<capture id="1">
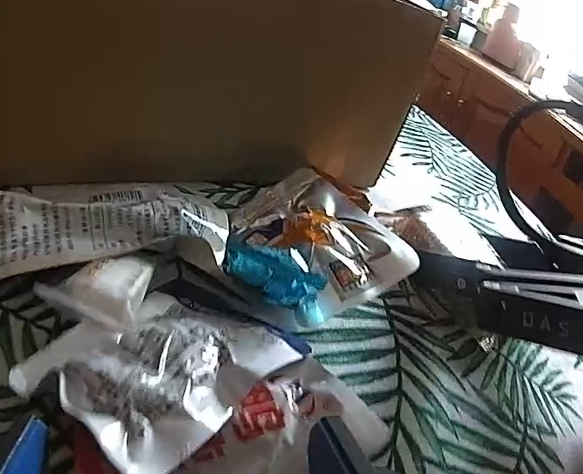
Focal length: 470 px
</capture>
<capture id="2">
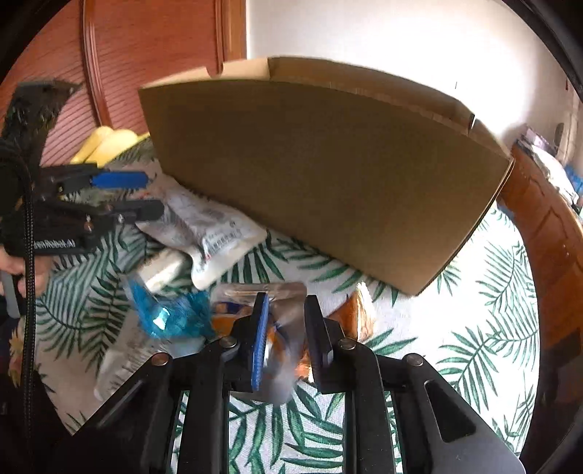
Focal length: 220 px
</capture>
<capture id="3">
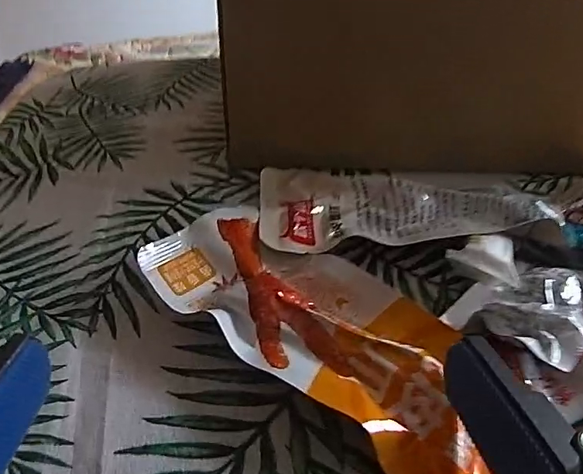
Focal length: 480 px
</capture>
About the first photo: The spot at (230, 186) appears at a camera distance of 25.4 cm.
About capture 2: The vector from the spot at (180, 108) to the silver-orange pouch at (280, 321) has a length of 17.2 cm.
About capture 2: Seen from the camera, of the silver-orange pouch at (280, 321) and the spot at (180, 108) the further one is the spot at (180, 108).
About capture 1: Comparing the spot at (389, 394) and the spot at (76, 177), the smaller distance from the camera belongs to the spot at (389, 394).
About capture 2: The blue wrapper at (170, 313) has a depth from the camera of 11.8 cm.
